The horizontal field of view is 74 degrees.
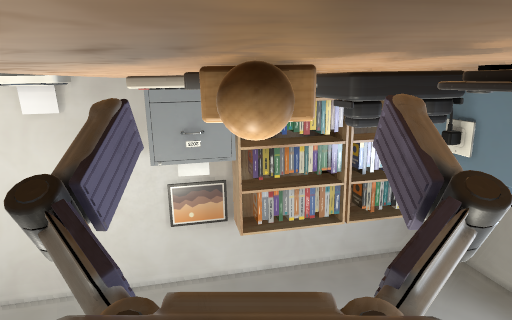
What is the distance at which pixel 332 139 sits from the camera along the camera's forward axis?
249.9 cm

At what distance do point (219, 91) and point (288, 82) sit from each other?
0.026 meters

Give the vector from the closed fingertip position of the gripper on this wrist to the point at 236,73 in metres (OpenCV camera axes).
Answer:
(-0.007, -0.017, -0.010)

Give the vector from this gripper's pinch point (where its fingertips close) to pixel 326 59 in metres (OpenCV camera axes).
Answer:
(0.028, -0.025, 0.002)

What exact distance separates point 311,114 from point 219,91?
6.8 cm

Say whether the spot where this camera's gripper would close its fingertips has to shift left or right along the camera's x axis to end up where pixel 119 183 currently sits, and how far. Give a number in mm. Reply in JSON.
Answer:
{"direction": "left", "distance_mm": 49}

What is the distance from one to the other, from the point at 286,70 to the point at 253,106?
0.209 ft

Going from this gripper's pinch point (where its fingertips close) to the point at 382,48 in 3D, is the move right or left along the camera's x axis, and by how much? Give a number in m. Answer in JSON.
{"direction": "right", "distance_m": 0.033}

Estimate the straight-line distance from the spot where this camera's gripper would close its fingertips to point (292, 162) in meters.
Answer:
2.273

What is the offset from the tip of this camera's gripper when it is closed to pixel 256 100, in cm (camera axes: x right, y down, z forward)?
(0.0, -0.6, -1.5)

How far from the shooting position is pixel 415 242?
8.0 centimetres

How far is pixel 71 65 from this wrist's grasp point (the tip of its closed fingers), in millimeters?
87

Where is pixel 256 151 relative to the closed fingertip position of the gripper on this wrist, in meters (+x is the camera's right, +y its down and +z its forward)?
(0.003, -0.043, 2.182)

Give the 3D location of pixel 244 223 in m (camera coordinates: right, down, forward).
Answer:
(-0.087, 0.481, 2.571)

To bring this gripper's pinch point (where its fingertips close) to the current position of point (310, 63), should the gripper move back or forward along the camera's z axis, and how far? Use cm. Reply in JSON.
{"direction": "forward", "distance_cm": 3.7}

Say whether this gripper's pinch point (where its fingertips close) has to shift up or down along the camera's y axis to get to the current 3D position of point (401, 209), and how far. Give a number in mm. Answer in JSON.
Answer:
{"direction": "down", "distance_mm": 32}

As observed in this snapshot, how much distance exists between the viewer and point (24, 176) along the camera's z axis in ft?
7.574

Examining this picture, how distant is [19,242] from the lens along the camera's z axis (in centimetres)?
239.8

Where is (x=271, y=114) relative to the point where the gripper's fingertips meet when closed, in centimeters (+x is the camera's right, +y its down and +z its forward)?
(0.6, -0.1, -1.1)

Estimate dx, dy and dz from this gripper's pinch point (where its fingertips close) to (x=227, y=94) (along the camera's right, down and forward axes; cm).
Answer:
(-1.1, -0.9, -1.0)
